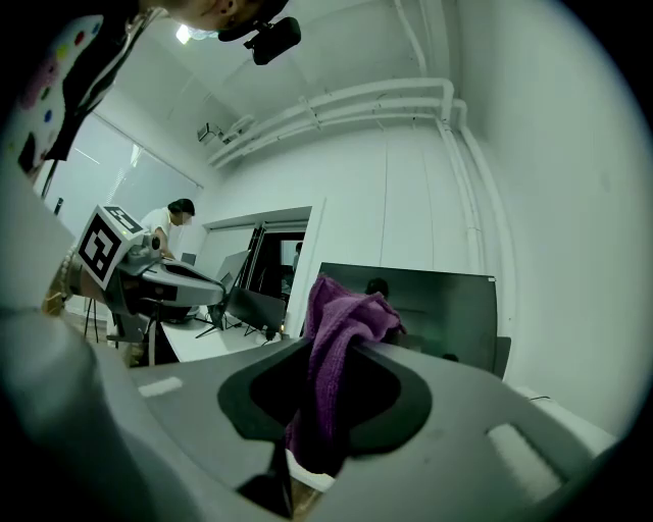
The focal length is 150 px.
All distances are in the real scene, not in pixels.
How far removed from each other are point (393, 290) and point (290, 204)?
124.3 centimetres

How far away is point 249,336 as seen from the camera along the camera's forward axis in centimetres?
82.7

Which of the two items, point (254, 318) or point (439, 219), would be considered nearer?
point (439, 219)

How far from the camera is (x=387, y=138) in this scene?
48.23 inches

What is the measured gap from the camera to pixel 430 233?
84.4 cm

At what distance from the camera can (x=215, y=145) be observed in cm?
200.9

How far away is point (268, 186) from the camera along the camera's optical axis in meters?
1.68

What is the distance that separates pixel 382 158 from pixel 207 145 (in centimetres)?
299.6

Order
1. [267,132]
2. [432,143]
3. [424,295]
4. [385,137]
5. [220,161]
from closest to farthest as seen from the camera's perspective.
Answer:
[424,295]
[432,143]
[385,137]
[267,132]
[220,161]

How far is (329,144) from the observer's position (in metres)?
1.51

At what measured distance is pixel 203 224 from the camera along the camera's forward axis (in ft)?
7.24

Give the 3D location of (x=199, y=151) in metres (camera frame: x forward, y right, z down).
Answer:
(1.927, -2.236, -1.889)

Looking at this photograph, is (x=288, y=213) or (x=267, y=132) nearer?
(x=288, y=213)

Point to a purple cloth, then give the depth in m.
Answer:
(338, 306), 0.100 m

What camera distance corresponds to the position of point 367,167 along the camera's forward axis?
119.0cm

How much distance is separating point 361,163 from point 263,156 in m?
1.73

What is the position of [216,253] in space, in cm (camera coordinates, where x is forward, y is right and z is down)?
(195.5, -157.8, -6.8)

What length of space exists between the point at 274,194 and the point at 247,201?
0.48 metres
